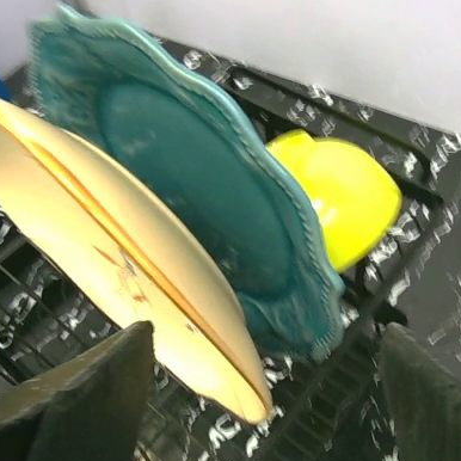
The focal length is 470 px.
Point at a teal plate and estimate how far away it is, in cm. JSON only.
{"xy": [108, 84], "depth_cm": 21.2}
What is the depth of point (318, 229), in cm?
16.3
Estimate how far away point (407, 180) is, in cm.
30.1
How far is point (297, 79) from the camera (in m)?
0.755
